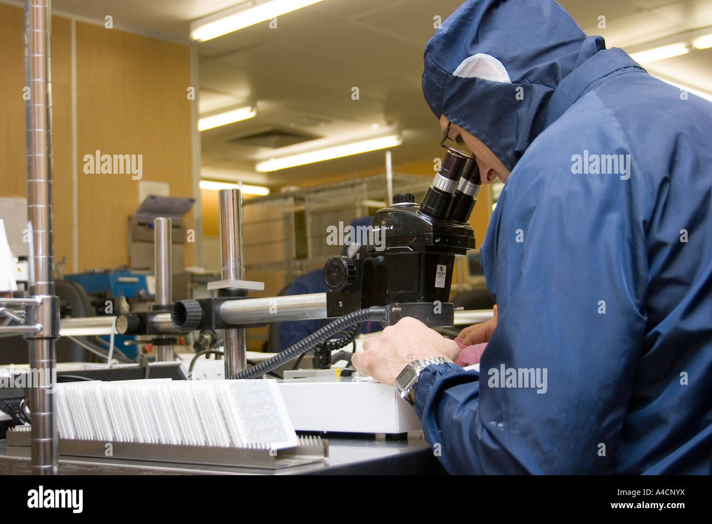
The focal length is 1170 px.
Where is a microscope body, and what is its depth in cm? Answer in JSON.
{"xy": [401, 266], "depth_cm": 153.2}
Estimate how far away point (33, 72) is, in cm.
121.8
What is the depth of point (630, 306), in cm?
120.2
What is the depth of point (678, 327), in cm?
122.4
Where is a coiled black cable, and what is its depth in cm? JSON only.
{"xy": [313, 340], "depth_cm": 155.7}
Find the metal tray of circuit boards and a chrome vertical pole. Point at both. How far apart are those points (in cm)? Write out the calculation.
Metal tray of circuit boards: pixel (184, 454), depth ~ 124.4 cm
Chrome vertical pole: pixel (232, 273), depth ~ 166.5 cm
Difference in the image plane ~ 18.9 cm
Depth difference = 166.5 - 124.4 = 42.1 cm
Distance = sqrt(difference in the image plane**2 + depth difference**2) = sqrt(18.9**2 + 42.1**2) = 46.1 cm
